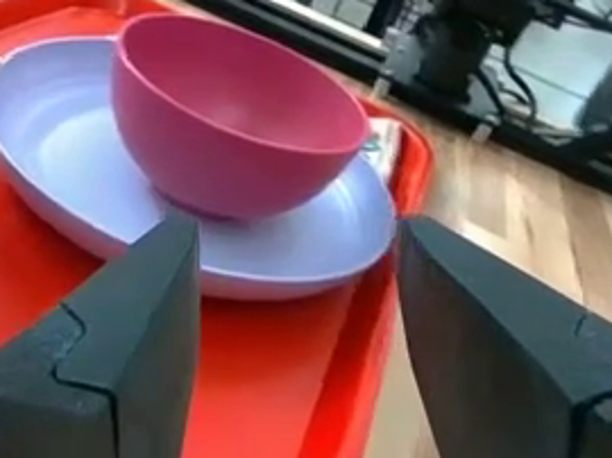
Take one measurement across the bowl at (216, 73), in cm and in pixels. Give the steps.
Actual span: about 12.5 cm
Edges: (113, 77), (341, 172)
Apparent span = sqrt((341 - 113)^2 + (172 - 77)^2) = 247 px
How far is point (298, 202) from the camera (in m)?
0.386
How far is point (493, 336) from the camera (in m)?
0.074
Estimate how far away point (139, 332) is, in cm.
7.0
